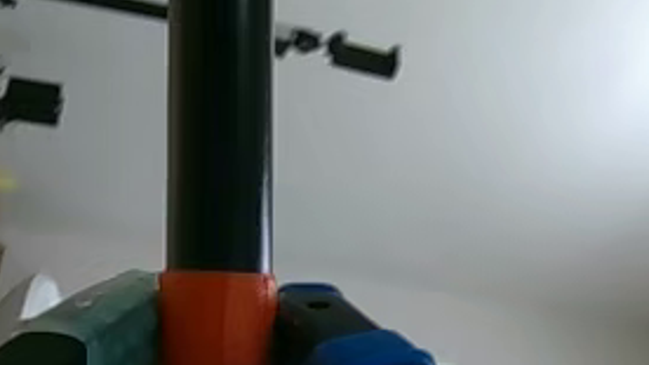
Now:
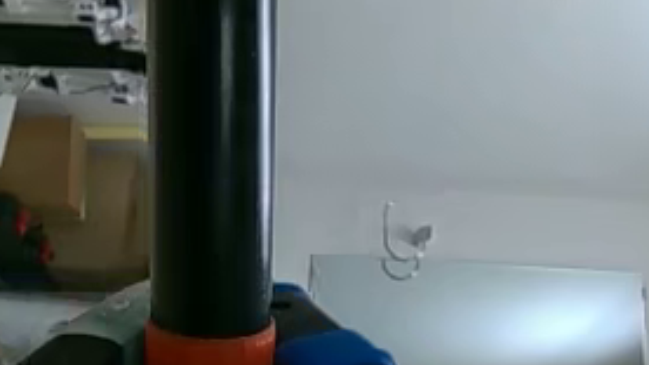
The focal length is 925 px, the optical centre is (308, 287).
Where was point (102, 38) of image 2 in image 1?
out of view
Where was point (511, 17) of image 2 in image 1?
[344, 101]
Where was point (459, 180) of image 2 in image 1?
[287, 258]
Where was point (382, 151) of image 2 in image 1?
hidden
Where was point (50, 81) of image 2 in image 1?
out of view
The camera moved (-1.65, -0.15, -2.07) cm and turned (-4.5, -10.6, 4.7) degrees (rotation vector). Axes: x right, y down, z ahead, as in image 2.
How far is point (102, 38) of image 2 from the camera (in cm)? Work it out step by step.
In image 1: out of view, so can't triangulate
Depth by eye ≈ 170.2 cm
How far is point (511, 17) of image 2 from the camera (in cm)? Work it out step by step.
In image 1: (344, 101)
Lens distortion: small
With the camera's turn undone = (344, 101) rotated by (4.5, 10.6, -4.7) degrees = (502, 9)
Parallax in x = 502 − 511 = -9 px, too small to triangulate
Depth by eye ≈ 187.5 cm
